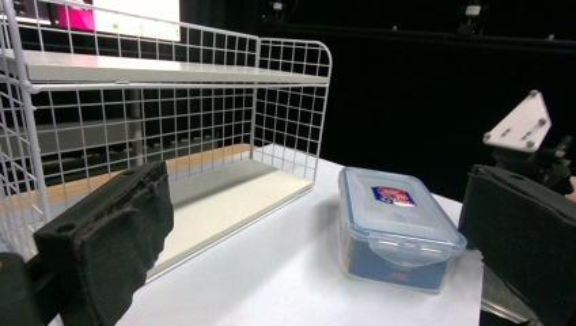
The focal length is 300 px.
camera to point (379, 275) distance pls
I need it in m. Format: JSON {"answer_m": 0.317}
lidded container visible? Format: JSON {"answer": true}
Tell me by how much point (550, 27) is farther from the camera than point (302, 307). I need it in m. Format: JSON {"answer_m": 0.669}
